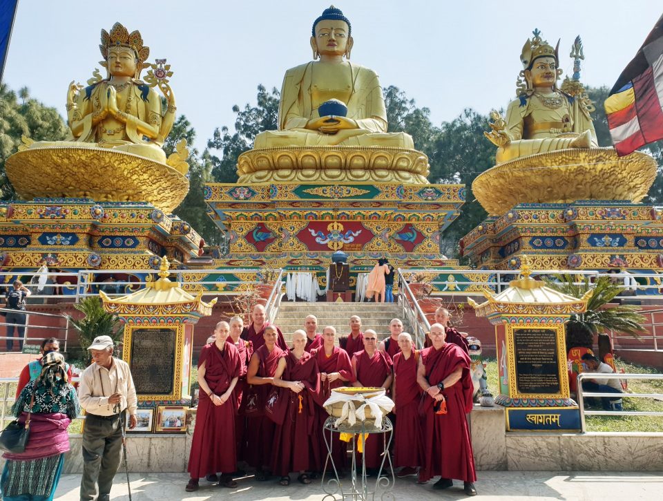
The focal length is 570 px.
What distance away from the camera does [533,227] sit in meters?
14.9

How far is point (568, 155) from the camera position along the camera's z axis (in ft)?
51.8

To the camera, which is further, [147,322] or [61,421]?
[147,322]

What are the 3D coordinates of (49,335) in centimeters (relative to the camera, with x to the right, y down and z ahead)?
(-531, 160, 1071)

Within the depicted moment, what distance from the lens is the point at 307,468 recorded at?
5570mm

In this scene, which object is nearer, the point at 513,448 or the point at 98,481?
the point at 98,481

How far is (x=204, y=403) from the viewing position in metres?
5.55

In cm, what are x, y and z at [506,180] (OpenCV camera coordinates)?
(522, -208, 1694)

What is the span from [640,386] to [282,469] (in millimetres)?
6348

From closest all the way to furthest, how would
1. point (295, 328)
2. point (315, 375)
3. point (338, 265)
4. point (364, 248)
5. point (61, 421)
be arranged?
point (61, 421), point (315, 375), point (295, 328), point (338, 265), point (364, 248)

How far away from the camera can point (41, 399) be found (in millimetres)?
4328

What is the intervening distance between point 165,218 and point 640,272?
12.4 meters

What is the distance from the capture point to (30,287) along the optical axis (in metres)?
12.6

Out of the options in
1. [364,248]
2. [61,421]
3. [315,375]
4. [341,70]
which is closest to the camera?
[61,421]

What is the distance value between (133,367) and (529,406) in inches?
175

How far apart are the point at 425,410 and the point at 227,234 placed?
1336cm

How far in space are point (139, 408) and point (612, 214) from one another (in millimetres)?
12686

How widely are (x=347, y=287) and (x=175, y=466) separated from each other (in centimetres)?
661

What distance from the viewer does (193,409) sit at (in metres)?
6.11

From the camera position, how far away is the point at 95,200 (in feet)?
51.6

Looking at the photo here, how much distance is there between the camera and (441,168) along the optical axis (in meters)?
33.7

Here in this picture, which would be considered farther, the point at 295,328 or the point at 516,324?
the point at 295,328

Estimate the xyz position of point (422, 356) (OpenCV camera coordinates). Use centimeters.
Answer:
(91, 106, 569)
